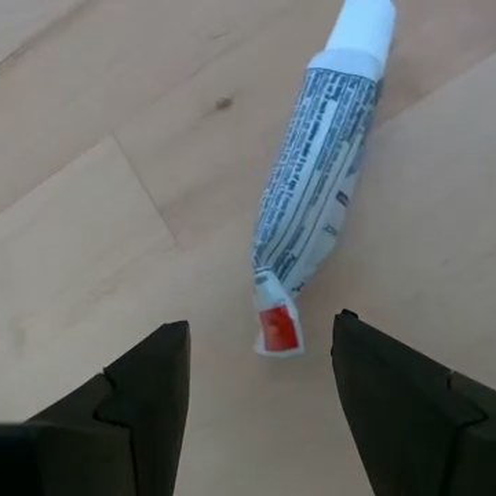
the toothpaste tube horizontal side vs hand	right
Aim at the toothpaste tube image vertical direction	up
